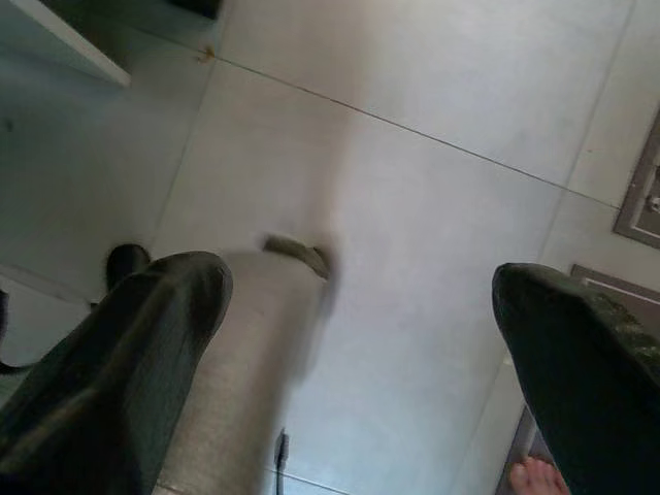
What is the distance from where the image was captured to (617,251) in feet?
2.189

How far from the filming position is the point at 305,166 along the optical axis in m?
0.635

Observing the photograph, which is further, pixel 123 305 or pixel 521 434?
pixel 521 434

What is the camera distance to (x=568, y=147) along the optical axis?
65.5 cm

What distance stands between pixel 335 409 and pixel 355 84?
510 mm

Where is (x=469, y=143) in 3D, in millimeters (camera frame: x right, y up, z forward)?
(214, 152, 645)

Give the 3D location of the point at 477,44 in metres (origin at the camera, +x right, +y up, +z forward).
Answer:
(0.224, 0.300, 0.635)

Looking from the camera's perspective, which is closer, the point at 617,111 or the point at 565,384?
the point at 565,384

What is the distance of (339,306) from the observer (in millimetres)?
661

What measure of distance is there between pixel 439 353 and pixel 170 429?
25.50 inches

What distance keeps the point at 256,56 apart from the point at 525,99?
0.414 m

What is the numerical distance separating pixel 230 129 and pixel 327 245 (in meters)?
0.226

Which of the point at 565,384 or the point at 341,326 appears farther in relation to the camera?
the point at 341,326

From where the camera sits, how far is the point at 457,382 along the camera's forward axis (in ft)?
2.235

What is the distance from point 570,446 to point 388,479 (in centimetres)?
71.6

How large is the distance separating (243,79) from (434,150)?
30.4 centimetres

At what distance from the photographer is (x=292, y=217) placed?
0.641 meters

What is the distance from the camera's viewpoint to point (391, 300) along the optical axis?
2.174 ft

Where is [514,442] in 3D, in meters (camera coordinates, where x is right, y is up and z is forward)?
(0.305, -0.331, 0.695)

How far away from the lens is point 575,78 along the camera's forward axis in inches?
25.53

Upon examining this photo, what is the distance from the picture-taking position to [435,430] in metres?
0.689
